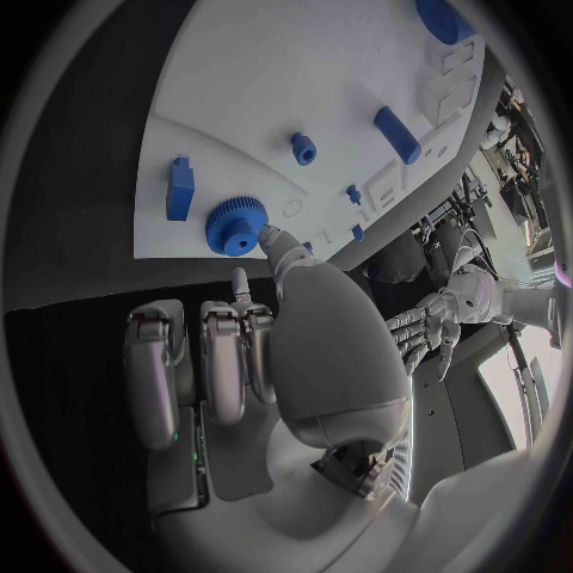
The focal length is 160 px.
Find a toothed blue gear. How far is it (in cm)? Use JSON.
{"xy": [234, 226], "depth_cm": 12.2}
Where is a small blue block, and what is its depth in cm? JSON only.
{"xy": [180, 189], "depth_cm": 6.5}
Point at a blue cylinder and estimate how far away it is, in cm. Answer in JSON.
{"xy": [396, 134], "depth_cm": 7.2}
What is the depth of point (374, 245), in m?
0.52
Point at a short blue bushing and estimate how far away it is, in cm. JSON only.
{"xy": [303, 149], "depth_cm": 7.4}
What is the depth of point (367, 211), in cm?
24.6
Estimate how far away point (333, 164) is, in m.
0.11
